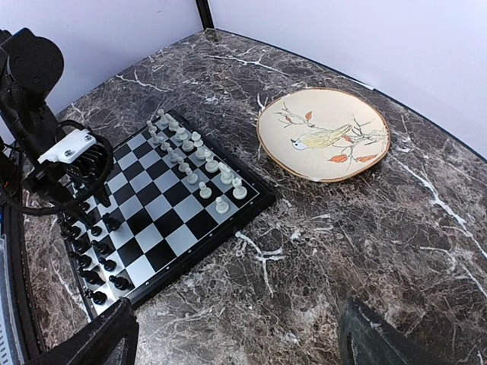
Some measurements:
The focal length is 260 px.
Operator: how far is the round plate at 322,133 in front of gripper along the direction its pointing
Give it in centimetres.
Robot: 31.0 cm.
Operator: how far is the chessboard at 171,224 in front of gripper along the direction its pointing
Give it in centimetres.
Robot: 20.6 cm.
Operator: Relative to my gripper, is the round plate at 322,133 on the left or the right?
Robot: Right.
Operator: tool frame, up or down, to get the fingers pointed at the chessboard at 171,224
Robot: Down.
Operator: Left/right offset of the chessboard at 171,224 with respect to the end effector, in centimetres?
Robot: Left: 8.4 cm.
